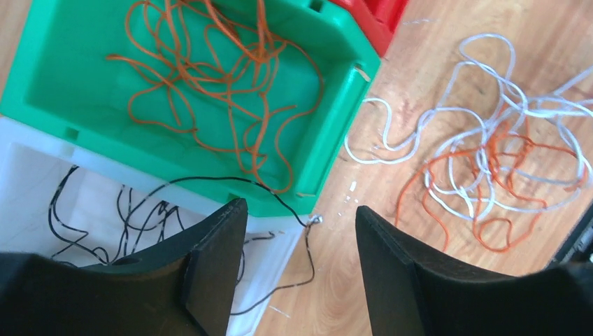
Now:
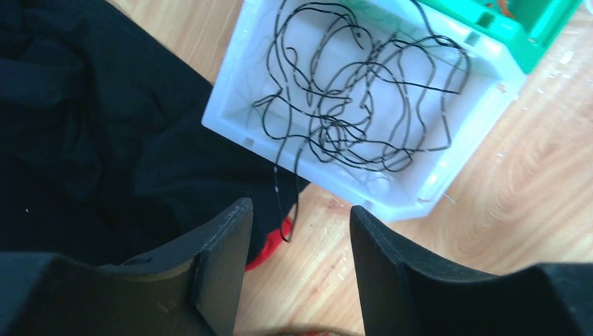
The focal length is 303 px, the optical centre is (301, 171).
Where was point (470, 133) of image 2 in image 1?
[272, 272]
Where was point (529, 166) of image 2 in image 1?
[345, 276]
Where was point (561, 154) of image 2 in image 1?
hidden
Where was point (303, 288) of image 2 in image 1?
out of view
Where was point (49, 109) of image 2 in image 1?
out of view
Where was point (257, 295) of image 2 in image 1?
out of view
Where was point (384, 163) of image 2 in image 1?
hidden
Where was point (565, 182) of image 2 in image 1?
hidden
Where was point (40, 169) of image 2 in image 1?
out of view
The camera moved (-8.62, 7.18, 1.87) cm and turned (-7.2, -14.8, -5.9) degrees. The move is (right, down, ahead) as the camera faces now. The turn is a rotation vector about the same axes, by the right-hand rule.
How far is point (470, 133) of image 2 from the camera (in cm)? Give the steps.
Match in image 1: (272, 272)
Lens distortion: small
With the camera's turn undone = (272, 272) rotated by (7.2, 14.8, 5.9) degrees = (342, 232)
Parallax in x = 342 - 470 = -128 px
Pixels from centre = 342 - 301 = 41 px
Depth = (focal length × move right - pixels from centre × move ahead) / parallax = (303 × (-8.62) - 41 × 1.87) / (-128) = (-2611.86 - 76.67) / (-128) = -2688.53 / (-128) = 21.0 cm
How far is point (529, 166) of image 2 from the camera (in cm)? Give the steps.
Match in image 1: (345, 276)
Lens distortion: small
With the camera's turn undone = (345, 276) rotated by (7.2, 14.8, 5.9) degrees = (417, 249)
Parallax in x = 417 - 529 = -112 px
Pixels from centre = 417 - 301 = 116 px
Depth = (focal length × move right - pixels from centre × move ahead) / parallax = (303 × (-8.62) - 116 × 1.87) / (-112) = (-2611.86 - 216.92) / (-112) = -2828.78 / (-112) = 25.3 cm
